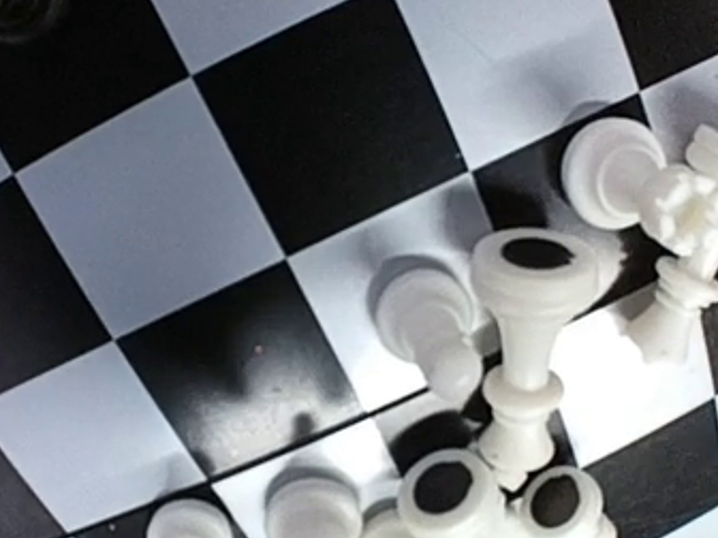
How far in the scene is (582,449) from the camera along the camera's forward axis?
0.135 metres

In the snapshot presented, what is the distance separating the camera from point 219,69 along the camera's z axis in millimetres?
102

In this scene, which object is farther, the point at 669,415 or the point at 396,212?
the point at 669,415

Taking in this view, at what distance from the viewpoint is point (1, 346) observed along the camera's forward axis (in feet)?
0.370

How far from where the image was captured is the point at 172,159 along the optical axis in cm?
10.6

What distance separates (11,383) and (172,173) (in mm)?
47

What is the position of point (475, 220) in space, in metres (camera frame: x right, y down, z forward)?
(0.018, -0.008, 0.115)

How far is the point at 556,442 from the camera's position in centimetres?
13.3

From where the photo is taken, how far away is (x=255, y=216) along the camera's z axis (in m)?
0.111

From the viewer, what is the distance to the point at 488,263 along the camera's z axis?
0.345ft

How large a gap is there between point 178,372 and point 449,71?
0.213ft

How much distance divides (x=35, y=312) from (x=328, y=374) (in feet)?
0.163

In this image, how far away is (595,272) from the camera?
0.103m

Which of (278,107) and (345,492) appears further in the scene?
(345,492)

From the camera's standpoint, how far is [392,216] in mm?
113

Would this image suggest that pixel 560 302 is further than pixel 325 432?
No

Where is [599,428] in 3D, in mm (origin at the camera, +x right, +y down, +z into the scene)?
(46, 30, 133)

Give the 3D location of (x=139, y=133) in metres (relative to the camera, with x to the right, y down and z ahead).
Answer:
(-0.032, -0.020, 0.104)

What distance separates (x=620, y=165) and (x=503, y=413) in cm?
4.3

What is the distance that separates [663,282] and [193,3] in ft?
0.281
